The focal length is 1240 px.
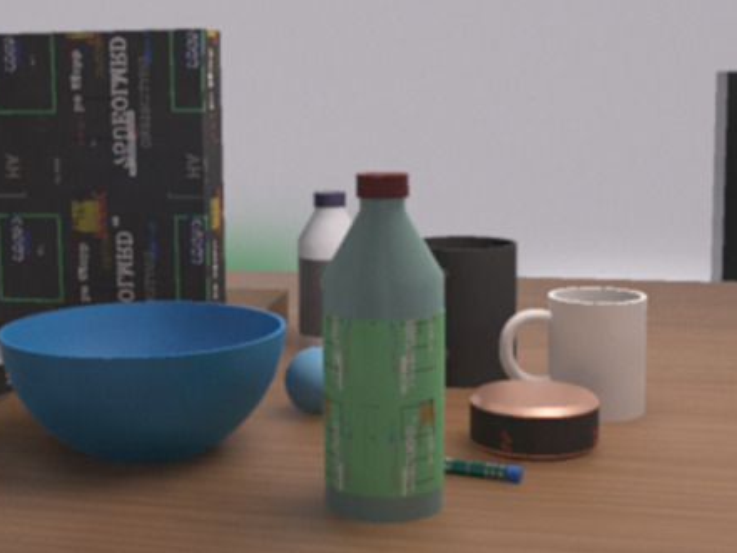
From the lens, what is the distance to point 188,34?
956 mm

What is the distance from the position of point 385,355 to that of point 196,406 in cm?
14.4

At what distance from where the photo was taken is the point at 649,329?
48.24 inches

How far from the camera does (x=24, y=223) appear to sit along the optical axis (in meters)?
1.003

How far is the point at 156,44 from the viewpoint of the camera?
3.153ft

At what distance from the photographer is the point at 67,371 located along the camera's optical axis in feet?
2.426

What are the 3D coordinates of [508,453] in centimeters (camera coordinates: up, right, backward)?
(-11.3, 8.9, -80.6)

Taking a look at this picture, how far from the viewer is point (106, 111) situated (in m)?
0.977

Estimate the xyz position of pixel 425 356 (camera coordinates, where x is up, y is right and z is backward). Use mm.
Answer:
(-44, 31, -688)

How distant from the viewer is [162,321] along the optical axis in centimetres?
91.8

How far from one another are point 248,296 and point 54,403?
1.517 ft

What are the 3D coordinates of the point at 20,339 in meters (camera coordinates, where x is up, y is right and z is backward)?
(-0.044, -0.240, -0.845)

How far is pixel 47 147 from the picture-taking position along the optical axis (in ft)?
3.247

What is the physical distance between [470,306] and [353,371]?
0.313 meters

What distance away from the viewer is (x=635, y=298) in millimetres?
931
